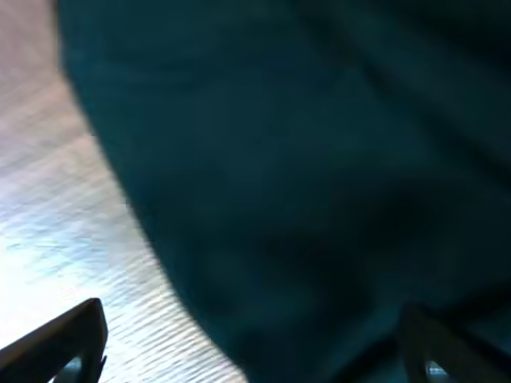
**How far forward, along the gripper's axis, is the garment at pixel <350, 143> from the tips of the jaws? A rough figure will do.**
0.06 m

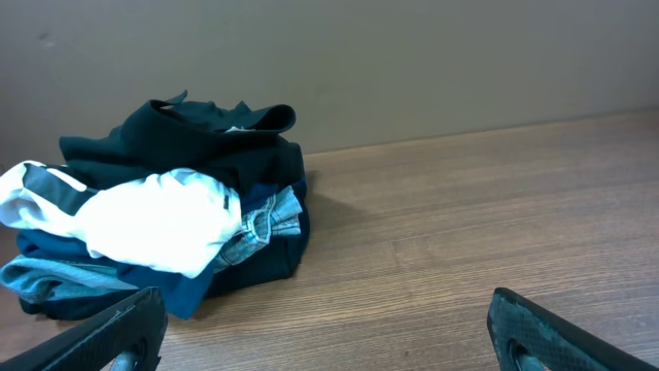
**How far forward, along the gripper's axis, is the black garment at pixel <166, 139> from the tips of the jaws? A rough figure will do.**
0.21 m

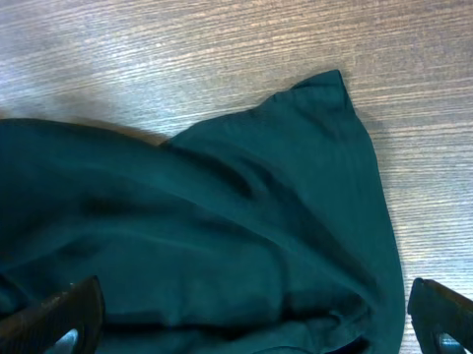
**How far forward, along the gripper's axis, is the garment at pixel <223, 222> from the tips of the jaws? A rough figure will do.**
0.13 m

